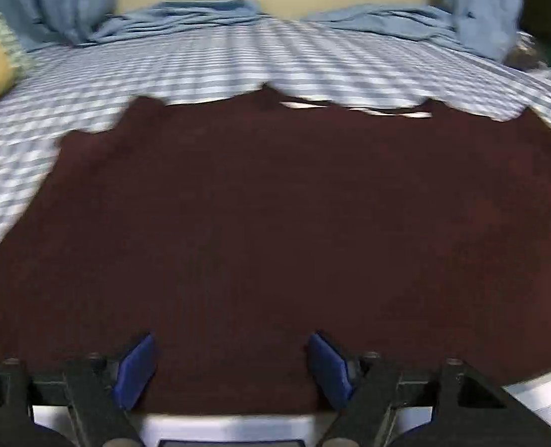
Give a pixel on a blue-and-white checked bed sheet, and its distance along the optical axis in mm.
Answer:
(201,54), 637 mm

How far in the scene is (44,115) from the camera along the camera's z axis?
1.347ft

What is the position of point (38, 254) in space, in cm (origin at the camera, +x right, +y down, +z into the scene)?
(-13.4, 1.6, 18.1)

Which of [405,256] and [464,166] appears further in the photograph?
[464,166]

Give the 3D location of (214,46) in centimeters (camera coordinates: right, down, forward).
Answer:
(-11.6, -37.1, 70.5)

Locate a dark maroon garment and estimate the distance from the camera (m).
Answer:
[277, 228], 0.209 m

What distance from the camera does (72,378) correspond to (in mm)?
78

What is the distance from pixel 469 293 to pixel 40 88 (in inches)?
26.92

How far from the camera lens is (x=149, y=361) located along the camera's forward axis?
123mm

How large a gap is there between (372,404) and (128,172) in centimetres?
22.4

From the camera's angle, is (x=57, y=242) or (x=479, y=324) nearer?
(x=479, y=324)

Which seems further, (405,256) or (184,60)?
(184,60)

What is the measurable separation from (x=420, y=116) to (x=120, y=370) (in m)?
0.402

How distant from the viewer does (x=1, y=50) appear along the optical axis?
0.506m

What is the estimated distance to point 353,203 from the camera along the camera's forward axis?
0.232 meters

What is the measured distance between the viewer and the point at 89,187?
23.0cm

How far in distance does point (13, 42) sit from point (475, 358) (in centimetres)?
89.1

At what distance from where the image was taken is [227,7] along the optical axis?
1.033 m

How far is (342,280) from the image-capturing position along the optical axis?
18.2 cm
